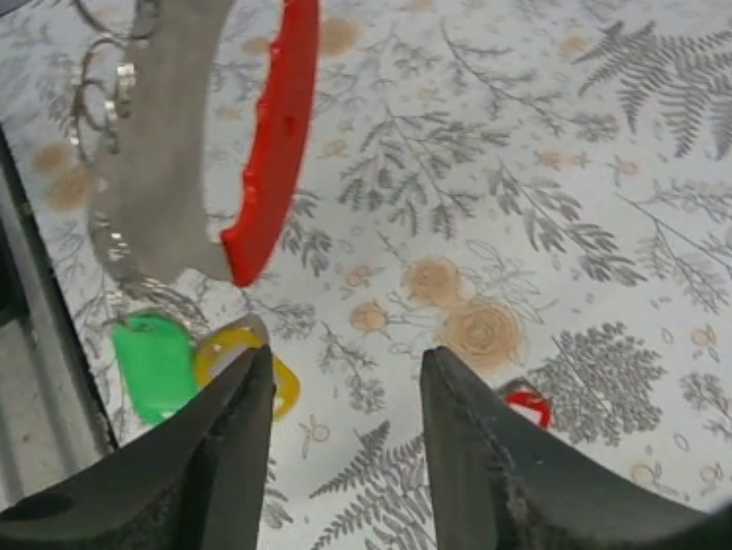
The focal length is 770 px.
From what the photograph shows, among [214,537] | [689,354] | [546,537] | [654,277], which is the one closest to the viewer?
[546,537]

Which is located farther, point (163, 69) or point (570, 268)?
point (570, 268)

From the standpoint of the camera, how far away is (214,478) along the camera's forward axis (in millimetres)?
90

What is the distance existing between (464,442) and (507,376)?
0.269m

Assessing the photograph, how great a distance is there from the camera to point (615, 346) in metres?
0.358

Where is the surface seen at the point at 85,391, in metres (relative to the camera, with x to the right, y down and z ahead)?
(-0.151, 0.063, 0.410)

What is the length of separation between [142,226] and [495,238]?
244 mm

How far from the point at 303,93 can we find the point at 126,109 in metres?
0.092

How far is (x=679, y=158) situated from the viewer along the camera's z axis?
1.351ft

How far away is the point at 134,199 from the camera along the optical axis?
19.2cm

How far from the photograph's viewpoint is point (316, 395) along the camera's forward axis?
1.235 ft

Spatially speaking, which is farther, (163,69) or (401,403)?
(401,403)

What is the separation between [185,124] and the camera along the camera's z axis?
0.676 ft

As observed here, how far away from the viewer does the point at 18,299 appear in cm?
44.5

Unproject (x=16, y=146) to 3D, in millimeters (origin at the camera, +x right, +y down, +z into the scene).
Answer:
(-250, -92, 541)

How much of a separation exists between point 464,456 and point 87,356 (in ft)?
1.187

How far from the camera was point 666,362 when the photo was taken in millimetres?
348

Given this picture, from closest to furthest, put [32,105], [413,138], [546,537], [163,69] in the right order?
1. [546,537]
2. [163,69]
3. [413,138]
4. [32,105]

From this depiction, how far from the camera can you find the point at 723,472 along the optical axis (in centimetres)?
31.6

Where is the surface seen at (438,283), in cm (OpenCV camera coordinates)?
(3.7, 0.5, 39.9)

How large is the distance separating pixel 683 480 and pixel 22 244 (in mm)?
398

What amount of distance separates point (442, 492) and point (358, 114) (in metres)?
0.385
